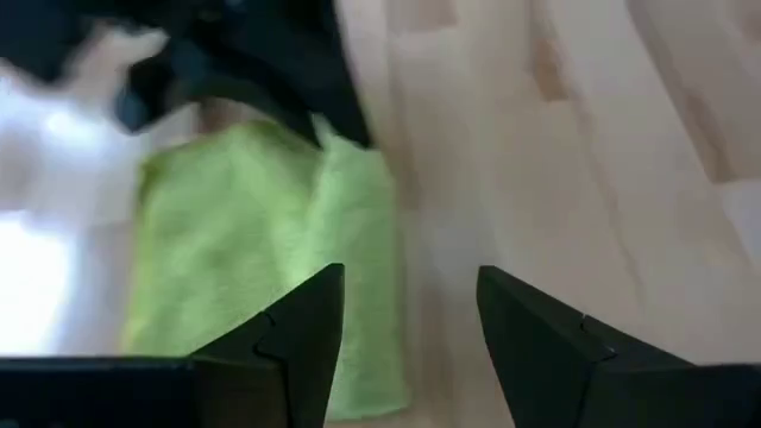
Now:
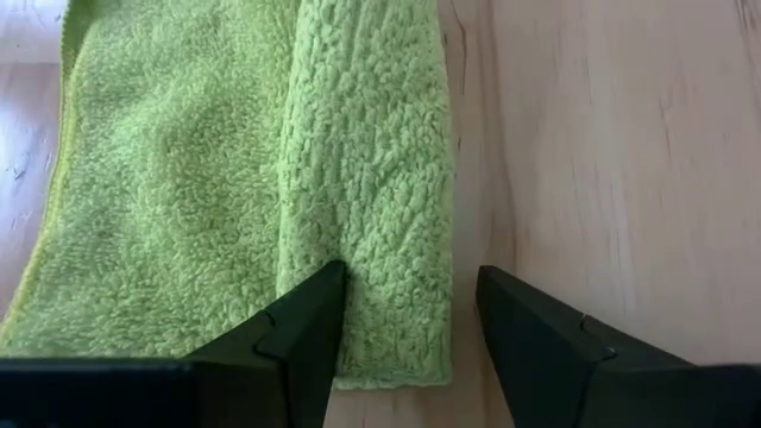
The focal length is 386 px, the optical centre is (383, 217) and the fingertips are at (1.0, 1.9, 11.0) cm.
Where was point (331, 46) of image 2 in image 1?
[332, 215]
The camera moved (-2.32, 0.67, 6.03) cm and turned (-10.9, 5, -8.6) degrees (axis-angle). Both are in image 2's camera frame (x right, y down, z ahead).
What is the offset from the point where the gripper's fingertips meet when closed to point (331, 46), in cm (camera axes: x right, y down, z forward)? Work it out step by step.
Match in image 1: (332, 215)
Lens distortion: small
Corrected for the turn = (332, 215) rotated by (10.9, -5, 8.6) degrees = (302, 130)
Shift in y = 130 - 46 = 84 px
Pixels from centre = 130 - 217 = -87 px
Depth = (focal length * move down - pixels from centre * move ahead) / shift = (386 * 0.67 - (-87) * 6.03) / 84 = (258.62 - (-524.61)) / 84 = 783.23 / 84 = 9.3 cm
Right of the camera = (x - centre x) * depth / focal length = (331 - 383) * 9.3 / 386 = -1.3 cm
Down from the camera = (y - centre y) * depth / focal length = (46 - 217) * 9.3 / 386 = -4.1 cm
Offset = (right, down, depth) - fingertips = (-1.3, -4.1, 9.3) - (1.0, 1.9, 11.0) = (-2.3, -6.0, -1.7) cm
Would closing now pinch that exact spot? no
